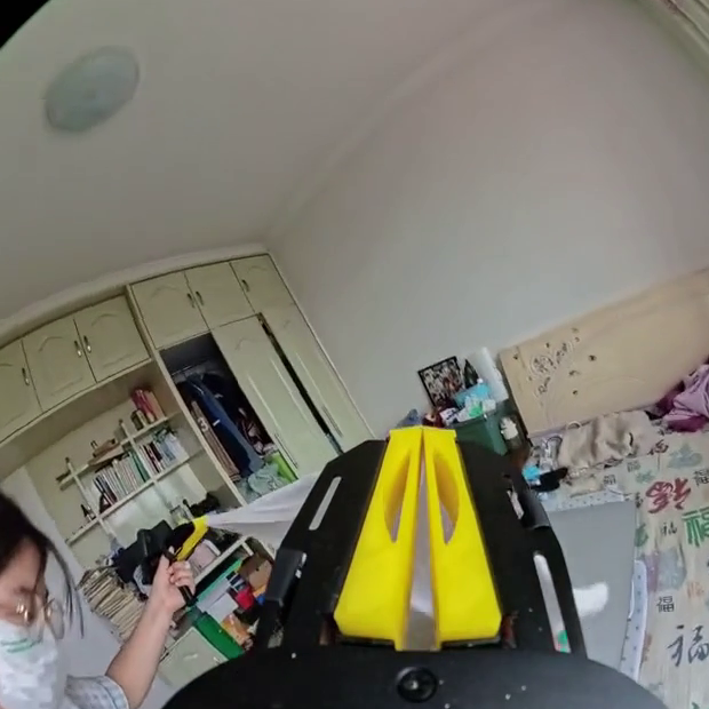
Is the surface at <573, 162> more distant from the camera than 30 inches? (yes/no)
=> yes
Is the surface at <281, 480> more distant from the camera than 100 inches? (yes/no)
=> no
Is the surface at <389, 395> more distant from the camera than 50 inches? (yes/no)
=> yes
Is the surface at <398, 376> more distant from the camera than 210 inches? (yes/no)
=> no
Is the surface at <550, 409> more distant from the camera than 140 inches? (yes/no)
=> no
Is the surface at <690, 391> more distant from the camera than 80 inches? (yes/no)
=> no
